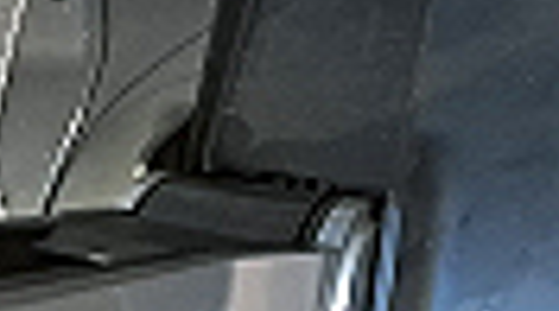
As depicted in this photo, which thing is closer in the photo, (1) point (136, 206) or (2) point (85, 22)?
(1) point (136, 206)

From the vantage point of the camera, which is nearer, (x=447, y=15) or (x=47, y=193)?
(x=447, y=15)

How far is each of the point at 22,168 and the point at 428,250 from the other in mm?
399

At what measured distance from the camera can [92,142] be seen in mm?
539

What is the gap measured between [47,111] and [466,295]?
16.75 inches

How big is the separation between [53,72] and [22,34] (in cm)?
5.9

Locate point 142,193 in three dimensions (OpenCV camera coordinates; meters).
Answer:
(-0.095, 0.028, 0.412)

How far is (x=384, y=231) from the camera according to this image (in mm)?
374

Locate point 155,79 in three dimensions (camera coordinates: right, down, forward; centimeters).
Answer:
(-10.8, -6.8, 52.2)

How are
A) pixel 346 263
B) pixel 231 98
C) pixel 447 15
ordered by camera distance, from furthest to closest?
pixel 231 98, pixel 447 15, pixel 346 263

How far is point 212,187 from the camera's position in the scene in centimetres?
41.1

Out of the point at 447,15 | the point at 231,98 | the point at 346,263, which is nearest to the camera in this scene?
the point at 346,263

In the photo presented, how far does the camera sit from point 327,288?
0.33 meters

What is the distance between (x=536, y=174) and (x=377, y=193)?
0.12m

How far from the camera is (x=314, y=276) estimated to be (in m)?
0.32

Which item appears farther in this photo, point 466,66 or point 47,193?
point 47,193

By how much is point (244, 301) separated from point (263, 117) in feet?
0.82

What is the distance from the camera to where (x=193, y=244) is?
1.028ft

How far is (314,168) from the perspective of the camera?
18.44 inches

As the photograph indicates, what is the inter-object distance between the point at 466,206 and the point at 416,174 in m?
0.04

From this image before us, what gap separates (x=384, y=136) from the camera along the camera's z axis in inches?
17.75

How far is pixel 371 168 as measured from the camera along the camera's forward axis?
1.470 feet

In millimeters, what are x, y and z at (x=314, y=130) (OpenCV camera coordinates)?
(31, -22, 478)
